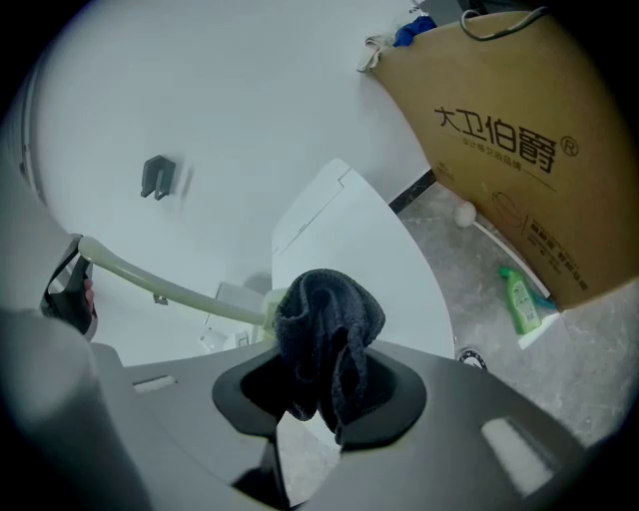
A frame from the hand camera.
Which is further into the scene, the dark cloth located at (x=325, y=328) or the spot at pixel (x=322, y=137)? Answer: The spot at pixel (x=322, y=137) sits farther back.
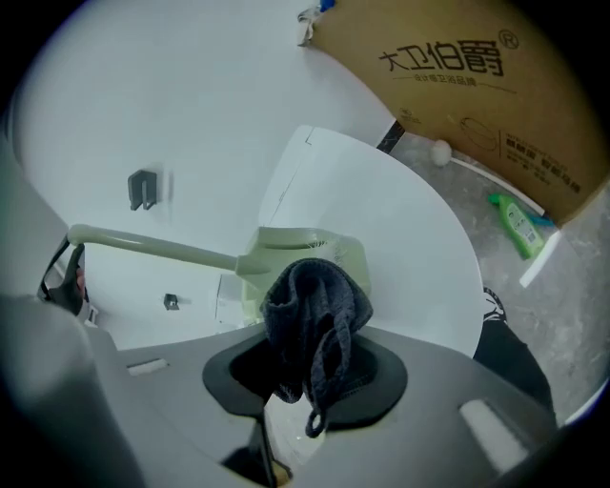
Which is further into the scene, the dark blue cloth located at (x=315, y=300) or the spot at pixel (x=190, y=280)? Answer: The spot at pixel (x=190, y=280) sits farther back.
